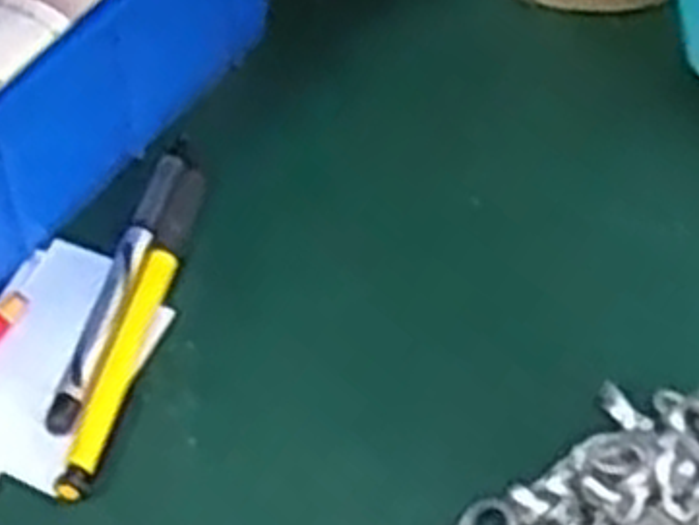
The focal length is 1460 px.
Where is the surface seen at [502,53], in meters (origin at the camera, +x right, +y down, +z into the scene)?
(0.054, -0.076, 0.539)

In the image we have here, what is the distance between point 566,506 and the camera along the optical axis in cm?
40.1

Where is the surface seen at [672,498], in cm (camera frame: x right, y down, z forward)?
(8.1, 6.0, 39.5)

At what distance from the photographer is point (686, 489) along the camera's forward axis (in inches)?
15.64

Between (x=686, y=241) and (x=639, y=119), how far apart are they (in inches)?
2.36

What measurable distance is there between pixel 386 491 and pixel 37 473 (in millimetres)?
104

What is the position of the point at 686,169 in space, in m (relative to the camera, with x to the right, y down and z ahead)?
(0.108, -0.031, 0.498)

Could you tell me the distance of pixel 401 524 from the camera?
0.416m

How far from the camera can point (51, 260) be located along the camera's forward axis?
479 mm

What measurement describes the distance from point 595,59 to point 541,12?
0.030m

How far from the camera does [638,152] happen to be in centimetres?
50.5

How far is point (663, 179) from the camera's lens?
49.5cm

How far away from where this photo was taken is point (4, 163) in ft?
1.425

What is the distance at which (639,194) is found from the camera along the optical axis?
0.489 m

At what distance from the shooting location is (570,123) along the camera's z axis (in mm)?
513
